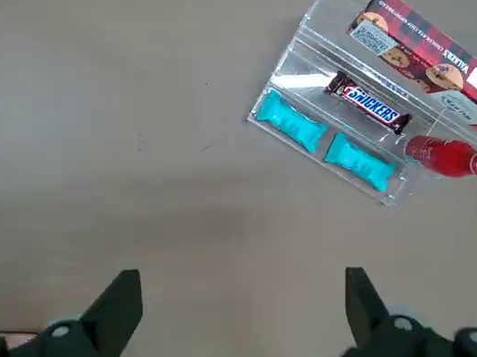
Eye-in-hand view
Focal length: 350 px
would 600mm of forward travel leave the gripper short of the bottle at (454, 158)
Write 1 for yes and 0 for no.
=> 0
In the wrist camera image, what side-to-side and up-down translation aligns the tool tip with the bottle at (454, 158) (millimeters)? Roughly is fine. Positive means left and down.
=> [-248, -7]
